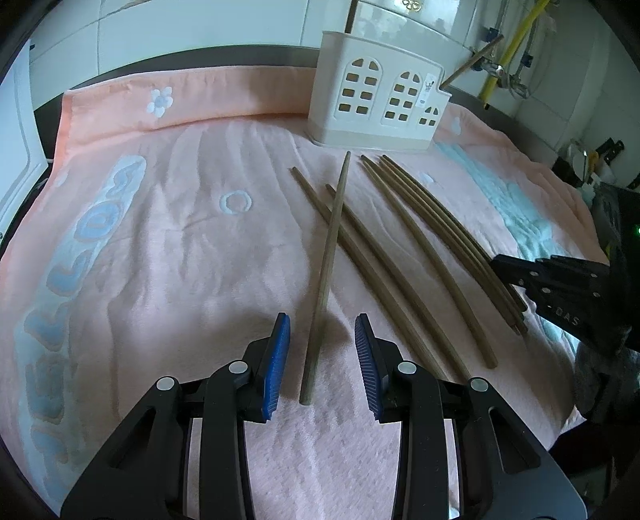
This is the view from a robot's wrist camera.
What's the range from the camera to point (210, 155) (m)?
About 0.225 meters from the camera.
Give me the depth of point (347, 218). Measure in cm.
Around 19.6 centimeters.
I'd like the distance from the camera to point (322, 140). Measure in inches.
Roughly 10.8 inches.
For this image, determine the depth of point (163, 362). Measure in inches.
4.0 inches.
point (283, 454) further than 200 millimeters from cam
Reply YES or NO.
NO
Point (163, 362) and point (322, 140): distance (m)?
~0.275 meters
